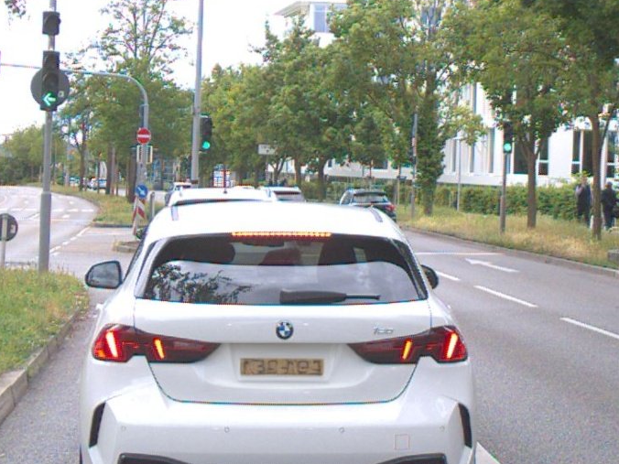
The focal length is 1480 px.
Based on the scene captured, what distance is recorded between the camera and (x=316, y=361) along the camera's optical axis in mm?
6235

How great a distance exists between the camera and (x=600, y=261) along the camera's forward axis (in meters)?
29.9

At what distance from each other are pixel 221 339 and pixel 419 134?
59.5 metres

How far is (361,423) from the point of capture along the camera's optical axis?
6182 mm

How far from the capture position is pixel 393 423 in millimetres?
6181

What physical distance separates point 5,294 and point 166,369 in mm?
11580

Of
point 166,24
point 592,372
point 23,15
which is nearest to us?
point 592,372

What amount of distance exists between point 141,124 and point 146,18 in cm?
2259

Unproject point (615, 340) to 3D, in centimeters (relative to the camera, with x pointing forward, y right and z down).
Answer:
(1610, 330, 112)

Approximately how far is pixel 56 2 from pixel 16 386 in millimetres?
12381

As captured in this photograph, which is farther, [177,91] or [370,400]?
[177,91]

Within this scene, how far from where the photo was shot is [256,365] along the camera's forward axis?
6252 millimetres

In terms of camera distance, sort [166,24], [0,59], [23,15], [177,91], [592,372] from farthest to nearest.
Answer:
[166,24]
[177,91]
[0,59]
[23,15]
[592,372]

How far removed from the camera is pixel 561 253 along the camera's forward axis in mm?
33734

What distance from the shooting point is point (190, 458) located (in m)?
6.12

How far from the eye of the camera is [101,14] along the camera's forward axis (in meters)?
77.4

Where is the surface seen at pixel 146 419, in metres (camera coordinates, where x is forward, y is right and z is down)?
(6.12, -0.67, 0.74)

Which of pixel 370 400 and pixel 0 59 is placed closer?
pixel 370 400

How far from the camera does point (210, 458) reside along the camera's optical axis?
20.0ft

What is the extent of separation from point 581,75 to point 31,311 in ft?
84.8

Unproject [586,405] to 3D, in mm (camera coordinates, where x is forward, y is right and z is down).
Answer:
(11203, 2074, 1240)

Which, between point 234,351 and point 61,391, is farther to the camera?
point 61,391

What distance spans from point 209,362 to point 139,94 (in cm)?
5868
